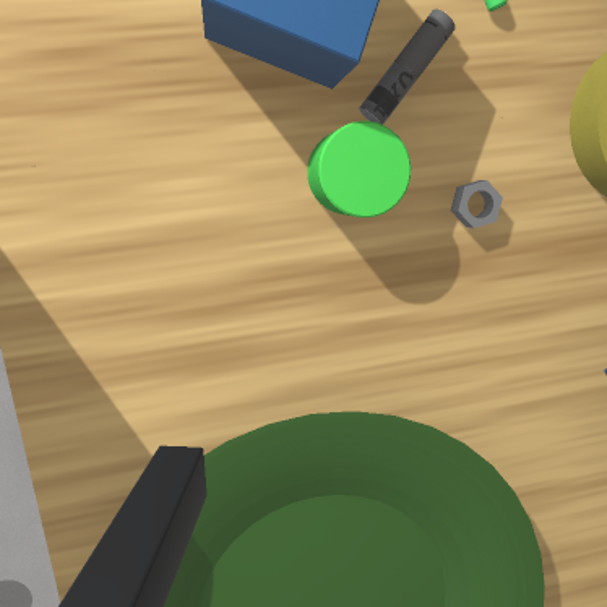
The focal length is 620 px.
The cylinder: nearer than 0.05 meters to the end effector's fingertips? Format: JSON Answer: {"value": false}
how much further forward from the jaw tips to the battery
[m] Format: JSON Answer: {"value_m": 0.15}
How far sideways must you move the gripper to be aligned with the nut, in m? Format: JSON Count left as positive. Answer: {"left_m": -0.04}
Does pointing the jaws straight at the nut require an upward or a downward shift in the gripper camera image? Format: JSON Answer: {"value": "up"}
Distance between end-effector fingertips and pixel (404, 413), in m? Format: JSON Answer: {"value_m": 0.15}
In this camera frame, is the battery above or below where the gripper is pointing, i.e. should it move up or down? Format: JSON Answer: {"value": "up"}
